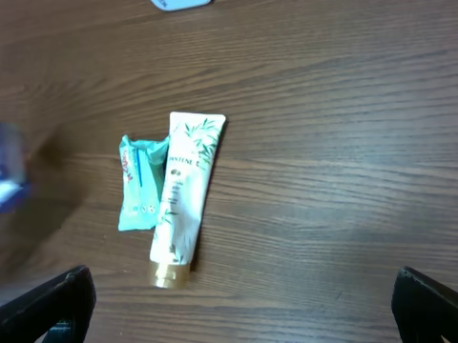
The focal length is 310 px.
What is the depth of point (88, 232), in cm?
45.7
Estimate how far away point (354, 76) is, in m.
0.348
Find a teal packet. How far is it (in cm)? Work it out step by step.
Position in the image: (143, 152)
Edge pixels: (143, 229), (144, 140)
Size in the image = √((144 - 143)² + (229 - 140)²) = 89 px
True size ≈ 11.6 cm
Depth = focal length · true size / size in the image = 310 · 11.6 / 89 = 40.4 cm
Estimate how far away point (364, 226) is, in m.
0.328
